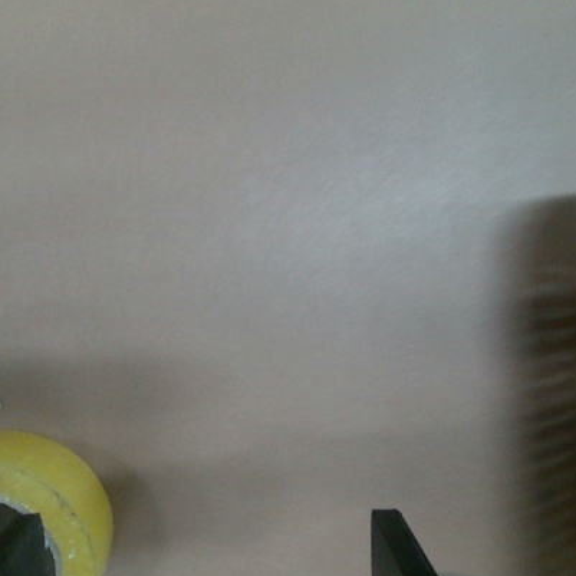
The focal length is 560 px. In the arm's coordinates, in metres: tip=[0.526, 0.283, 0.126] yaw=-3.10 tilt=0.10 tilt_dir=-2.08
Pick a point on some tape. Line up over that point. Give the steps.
Tape: at (22, 471)
Spot straight below the gripper: (209, 431)
Error right in the image ≈ -0.076 m
Error up in the image ≈ -0.003 m
Image right, in the arm's axes = (cos(yaw), sin(yaw)) = (cos(-3.10), sin(-3.10)) = (-0.999, -0.042)
Image up, in the arm's axes = (-sin(yaw), cos(yaw)) = (0.042, -0.999)
Move = error right * image right + error up * image up = -0.076 * (-0.999, -0.042) + (-0.003) * (0.042, -0.999) = (0.076, 0.006) m
New position = tip + move = (0.526, 0.283) + (0.076, 0.006) = (0.602, 0.289) m
Length of the move = sqrt(0.076^2 + 0.006^2) = 0.076 m
Lined up before moving (within 0.02 m)? 0.076 >= 0.02, so no
